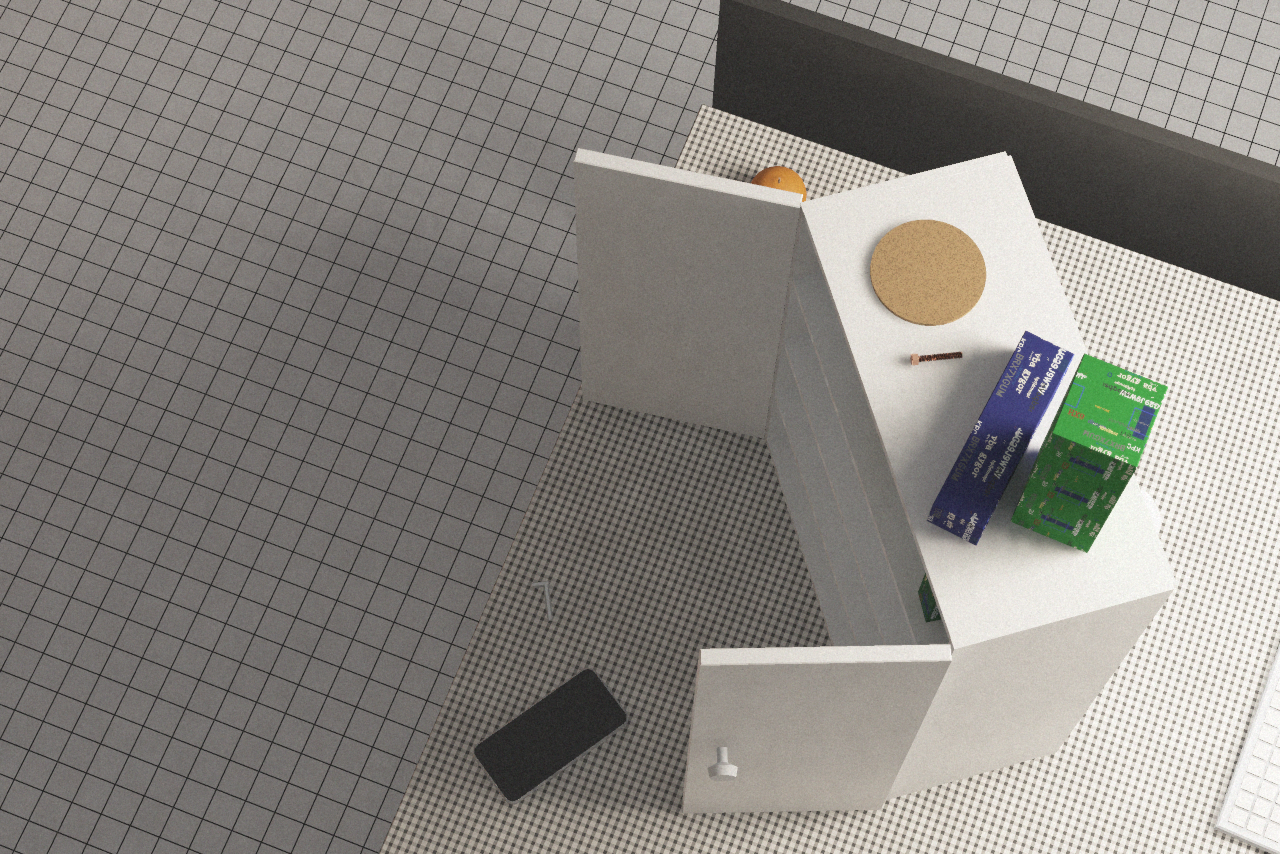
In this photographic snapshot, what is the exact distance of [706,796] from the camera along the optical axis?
230.7 cm

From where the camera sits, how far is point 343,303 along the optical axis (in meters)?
3.279

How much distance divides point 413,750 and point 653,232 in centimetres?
113.1

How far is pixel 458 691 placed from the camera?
2.427 m

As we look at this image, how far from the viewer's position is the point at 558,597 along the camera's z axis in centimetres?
246.6

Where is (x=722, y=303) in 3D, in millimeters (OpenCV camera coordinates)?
(80, -120, 2241)

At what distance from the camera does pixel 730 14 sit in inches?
104.12

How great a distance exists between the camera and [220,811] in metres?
3.006

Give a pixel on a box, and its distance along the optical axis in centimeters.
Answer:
(1000, 438), 190.3 centimeters

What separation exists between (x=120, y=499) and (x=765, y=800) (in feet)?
3.986

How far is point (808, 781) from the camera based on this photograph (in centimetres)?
225.7

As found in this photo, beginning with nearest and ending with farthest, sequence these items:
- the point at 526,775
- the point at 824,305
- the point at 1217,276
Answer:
the point at 824,305
the point at 526,775
the point at 1217,276

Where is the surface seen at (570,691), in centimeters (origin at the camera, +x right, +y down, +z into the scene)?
(-7.3, 27.6, 241.9)

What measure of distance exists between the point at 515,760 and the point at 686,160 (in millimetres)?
729

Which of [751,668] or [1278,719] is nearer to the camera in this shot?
[751,668]

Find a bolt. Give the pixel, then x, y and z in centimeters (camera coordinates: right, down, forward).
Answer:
[934, 357], at (25.0, -5.9, 196.5)

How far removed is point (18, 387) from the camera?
10.586 feet

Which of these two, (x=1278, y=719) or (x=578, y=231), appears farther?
(x=1278, y=719)

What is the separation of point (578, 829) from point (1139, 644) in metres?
0.625
